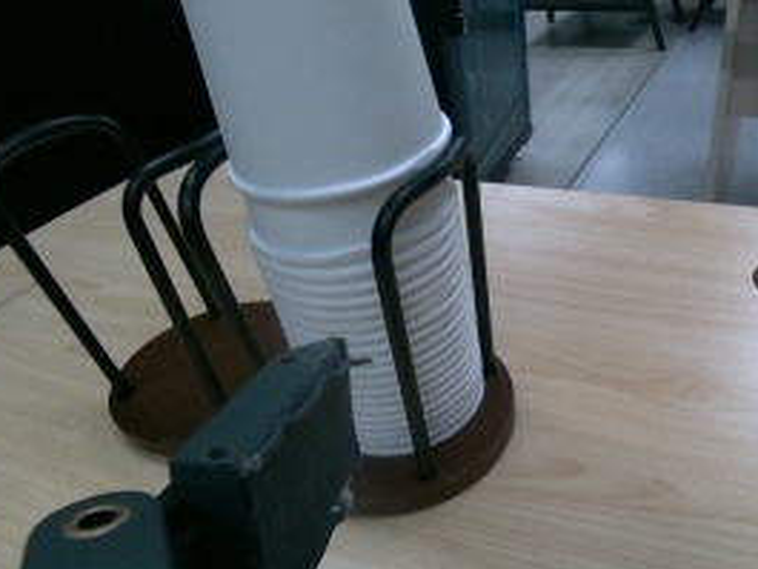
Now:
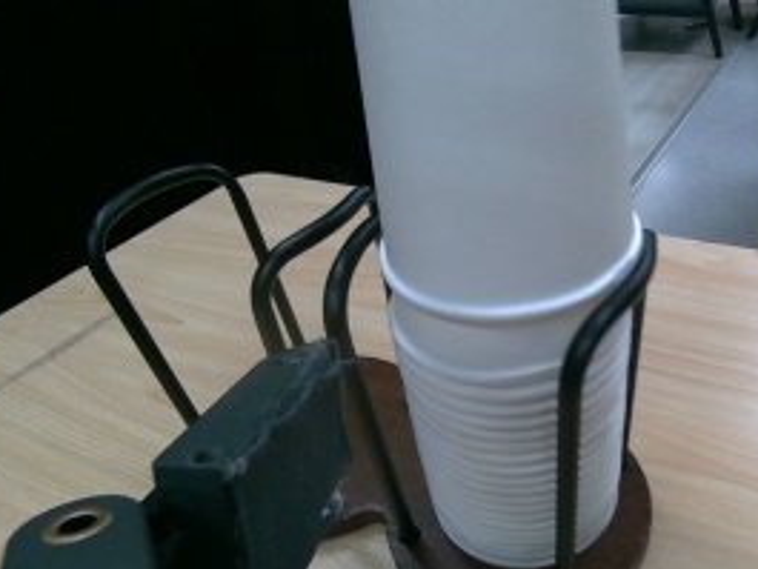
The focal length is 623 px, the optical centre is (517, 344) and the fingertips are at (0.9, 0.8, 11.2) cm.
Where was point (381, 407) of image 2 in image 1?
[259, 333]
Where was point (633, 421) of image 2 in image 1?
[502, 331]
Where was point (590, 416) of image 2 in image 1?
[419, 295]
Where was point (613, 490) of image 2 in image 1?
[473, 384]
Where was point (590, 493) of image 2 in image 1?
[439, 379]
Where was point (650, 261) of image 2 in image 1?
[453, 157]
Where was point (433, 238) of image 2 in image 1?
[258, 128]
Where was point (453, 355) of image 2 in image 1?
[288, 241]
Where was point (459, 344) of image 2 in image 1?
[291, 229]
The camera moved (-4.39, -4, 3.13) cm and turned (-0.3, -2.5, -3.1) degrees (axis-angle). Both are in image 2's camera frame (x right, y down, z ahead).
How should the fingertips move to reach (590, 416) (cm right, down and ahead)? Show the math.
Match in image 1: (419, 295)
Lens distortion: small
With the camera's turn undone = (419, 295) rotated by (0.3, 2.5, 3.1) degrees = (449, 288)
Shift in x = 449 - 590 = -141 px
Pixels from centre = 449 - 517 = -68 px
Depth = (focal length · move right - pixels from centre · move ahead) / shift = (623 · (-4.39) - (-68) · 3.13) / (-141) = (-2734.97 - (-212.84)) / (-141) = -2522.13 / (-141) = 17.9 cm
Right of the camera = (x - centre x) · depth / focal length = (590 - 517) · 17.9 / 623 = 2.1 cm
Down from the camera = (y - centre y) · depth / focal length = (416 - 344) · 17.9 / 623 = 2.1 cm
From the fingertips = (right, down, depth) - fingertips = (2.1, 2.1, 17.9) - (0.9, 0.8, 11.2) = (1.2, 1.3, 6.7) cm
Between the fingers? no
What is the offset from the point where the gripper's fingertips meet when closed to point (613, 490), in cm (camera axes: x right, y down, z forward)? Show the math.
Match in image 1: (473, 384)
Lens distortion: small
With the camera's turn undone = (473, 384) rotated by (0.3, 2.5, 3.1) degrees = (498, 379)
Shift in x = 498 - 613 = -115 px
Pixels from centre = 498 - 517 = -19 px
Depth = (focal length · move right - pixels from centre · move ahead) / shift = (623 · (-4.39) - (-19) · 3.13) / (-115) = (-2734.97 - (-59.47)) / (-115) = -2675.5 / (-115) = 23.3 cm
Right of the camera = (x - centre x) · depth / focal length = (613 - 517) · 23.3 / 623 = 3.6 cm
Down from the camera = (y - centre y) · depth / focal length = (490 - 344) · 23.3 / 623 = 5.5 cm
From the fingertips = (right, down, depth) - fingertips = (3.6, 5.5, 23.3) - (0.9, 0.8, 11.2) = (2.7, 4.7, 12.1) cm
Between the fingers? no
